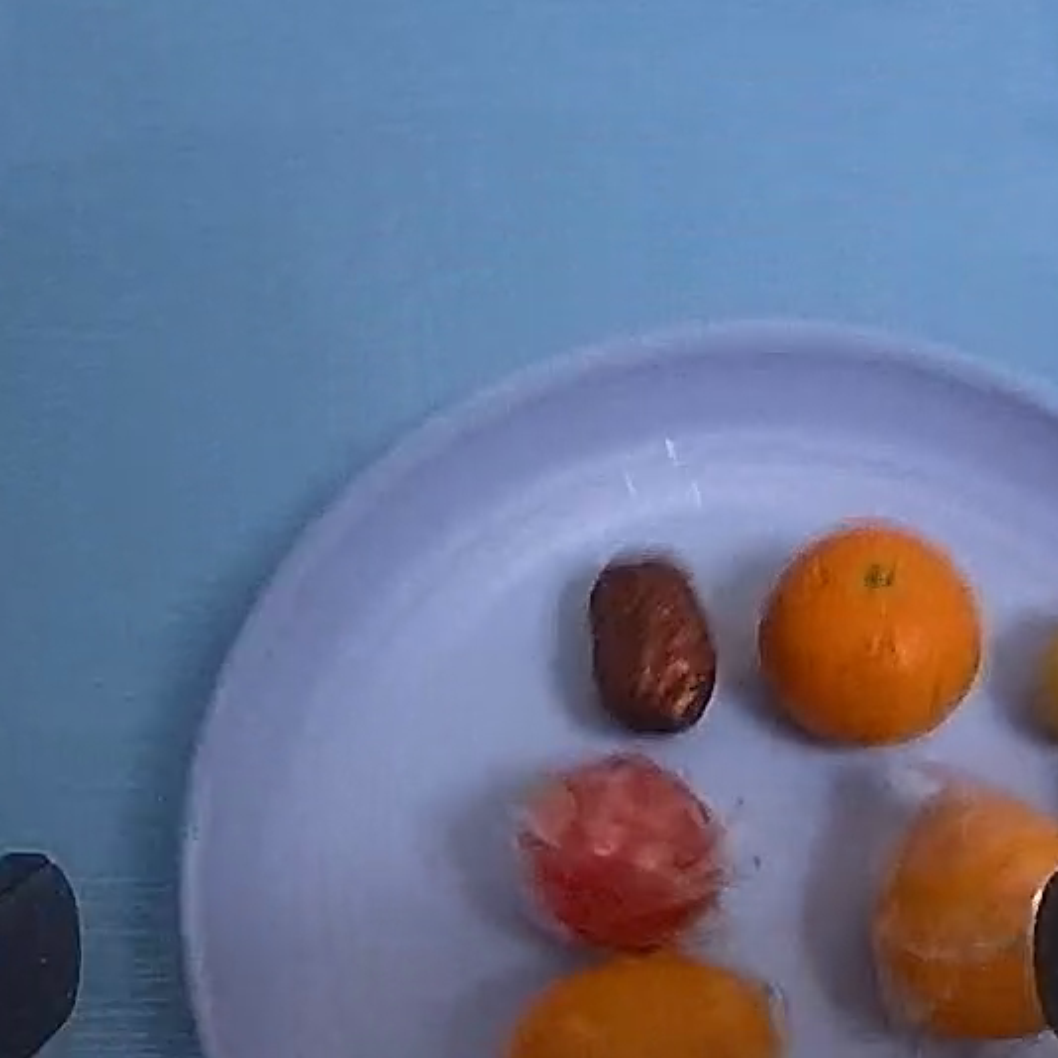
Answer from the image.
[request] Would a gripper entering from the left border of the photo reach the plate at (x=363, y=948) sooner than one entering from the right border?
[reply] Yes
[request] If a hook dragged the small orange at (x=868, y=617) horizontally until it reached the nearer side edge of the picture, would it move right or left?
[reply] Right
